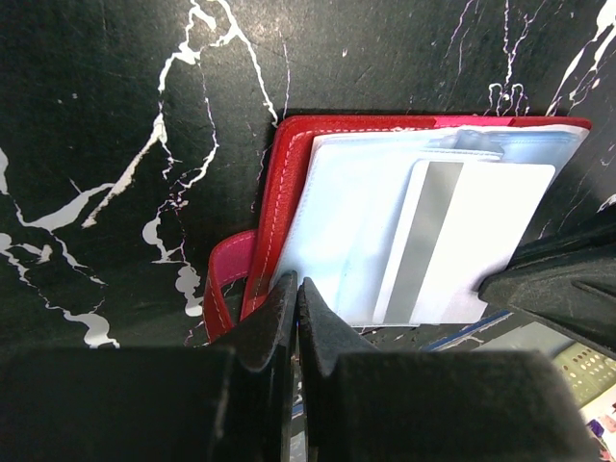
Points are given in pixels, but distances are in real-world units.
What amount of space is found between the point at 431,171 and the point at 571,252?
0.265ft

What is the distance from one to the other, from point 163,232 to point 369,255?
0.08 meters

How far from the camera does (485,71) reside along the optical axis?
0.13m

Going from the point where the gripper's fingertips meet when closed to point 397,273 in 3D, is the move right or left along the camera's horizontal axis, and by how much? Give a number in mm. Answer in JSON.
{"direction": "right", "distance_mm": 42}

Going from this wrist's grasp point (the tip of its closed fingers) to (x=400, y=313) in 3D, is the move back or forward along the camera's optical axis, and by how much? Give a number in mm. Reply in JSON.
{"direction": "forward", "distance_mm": 26}

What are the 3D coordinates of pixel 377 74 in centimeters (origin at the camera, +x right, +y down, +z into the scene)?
(2.2, -4.6, 10.9)

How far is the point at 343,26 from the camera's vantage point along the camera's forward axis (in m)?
0.10

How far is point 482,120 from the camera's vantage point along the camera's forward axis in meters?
0.14

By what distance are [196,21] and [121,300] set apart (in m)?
0.09

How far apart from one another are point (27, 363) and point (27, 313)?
9.4cm

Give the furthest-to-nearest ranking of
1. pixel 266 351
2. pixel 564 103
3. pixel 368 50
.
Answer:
pixel 564 103, pixel 368 50, pixel 266 351

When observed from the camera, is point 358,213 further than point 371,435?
Yes

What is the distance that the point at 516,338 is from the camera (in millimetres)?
437

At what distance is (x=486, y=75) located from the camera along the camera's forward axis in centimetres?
13.0

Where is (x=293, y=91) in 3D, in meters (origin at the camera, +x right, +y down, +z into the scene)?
(-0.002, -0.038, 0.101)

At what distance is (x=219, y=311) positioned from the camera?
112mm

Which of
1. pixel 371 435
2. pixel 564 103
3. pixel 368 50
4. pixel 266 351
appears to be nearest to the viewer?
pixel 371 435

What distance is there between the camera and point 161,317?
0.446ft

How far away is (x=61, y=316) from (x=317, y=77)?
0.10 meters

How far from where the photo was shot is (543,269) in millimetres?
153

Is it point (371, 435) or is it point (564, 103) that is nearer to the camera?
point (371, 435)

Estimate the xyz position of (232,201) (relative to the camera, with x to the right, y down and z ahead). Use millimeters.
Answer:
(-21, -10, 116)

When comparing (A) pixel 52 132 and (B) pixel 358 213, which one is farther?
(B) pixel 358 213

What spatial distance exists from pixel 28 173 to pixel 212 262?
0.05 meters

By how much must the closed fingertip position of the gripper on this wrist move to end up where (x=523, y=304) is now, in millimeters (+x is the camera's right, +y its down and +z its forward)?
(98, 12, 13)

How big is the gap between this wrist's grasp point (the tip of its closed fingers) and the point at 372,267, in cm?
3.2

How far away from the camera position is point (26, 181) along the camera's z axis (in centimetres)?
8.5
